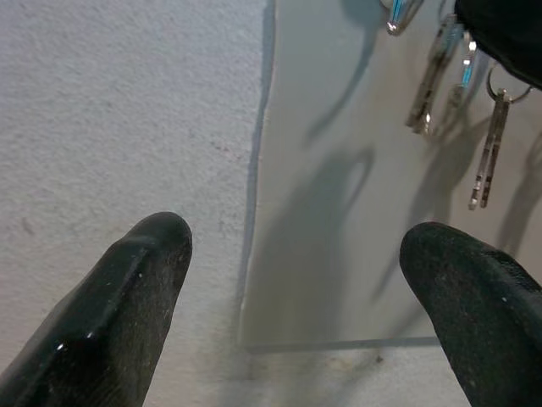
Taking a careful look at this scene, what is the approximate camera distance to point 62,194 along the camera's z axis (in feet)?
0.509

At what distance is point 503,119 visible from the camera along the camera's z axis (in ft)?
0.575

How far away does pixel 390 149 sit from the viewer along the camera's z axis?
175 millimetres

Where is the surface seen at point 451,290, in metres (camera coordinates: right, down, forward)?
(0.041, 0.020, 0.080)

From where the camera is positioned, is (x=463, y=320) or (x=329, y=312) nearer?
(x=463, y=320)

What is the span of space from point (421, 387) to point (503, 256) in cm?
20.7

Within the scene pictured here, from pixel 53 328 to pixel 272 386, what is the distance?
0.186 meters

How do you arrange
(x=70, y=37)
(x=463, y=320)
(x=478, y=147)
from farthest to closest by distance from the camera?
(x=478, y=147) → (x=70, y=37) → (x=463, y=320)

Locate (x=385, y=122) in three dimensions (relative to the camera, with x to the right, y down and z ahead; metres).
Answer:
(0.055, -0.041, 0.169)

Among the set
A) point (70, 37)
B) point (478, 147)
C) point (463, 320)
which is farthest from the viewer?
point (478, 147)

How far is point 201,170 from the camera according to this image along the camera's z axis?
0.534 ft

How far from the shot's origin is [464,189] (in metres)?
0.189

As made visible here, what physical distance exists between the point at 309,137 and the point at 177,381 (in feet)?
0.514

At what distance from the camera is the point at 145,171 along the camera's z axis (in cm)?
15.8

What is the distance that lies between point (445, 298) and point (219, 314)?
135mm

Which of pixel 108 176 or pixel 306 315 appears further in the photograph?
pixel 306 315

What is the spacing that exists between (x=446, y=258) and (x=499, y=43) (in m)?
0.084

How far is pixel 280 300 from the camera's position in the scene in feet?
0.634

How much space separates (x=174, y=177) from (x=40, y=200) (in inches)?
2.36

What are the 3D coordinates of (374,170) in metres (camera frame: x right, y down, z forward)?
(0.052, -0.018, 0.177)

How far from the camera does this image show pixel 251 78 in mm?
154

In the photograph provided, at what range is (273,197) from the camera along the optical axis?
0.567ft

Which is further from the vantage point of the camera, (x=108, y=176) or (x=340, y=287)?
(x=340, y=287)
